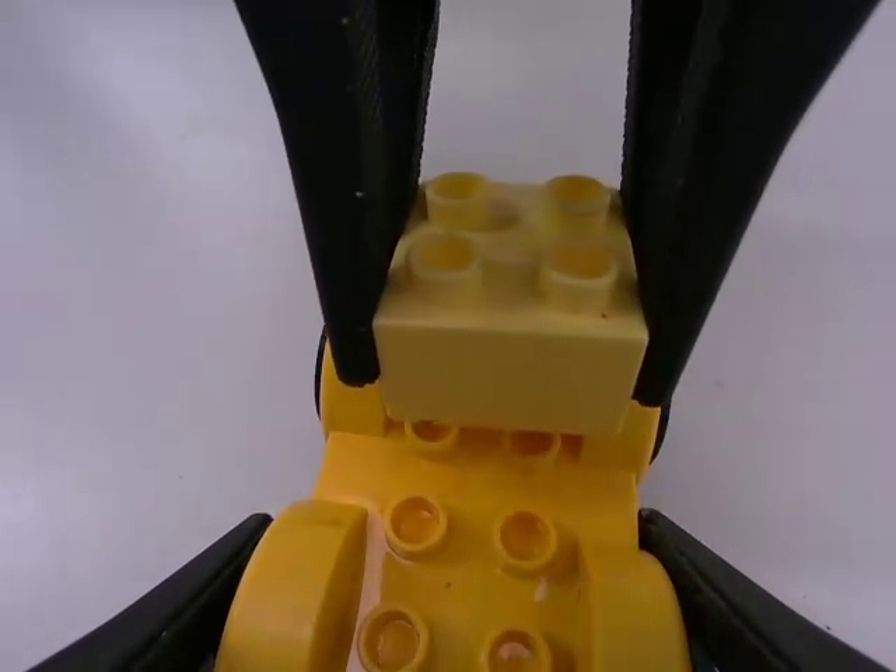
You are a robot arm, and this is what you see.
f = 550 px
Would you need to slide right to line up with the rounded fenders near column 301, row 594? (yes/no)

No.

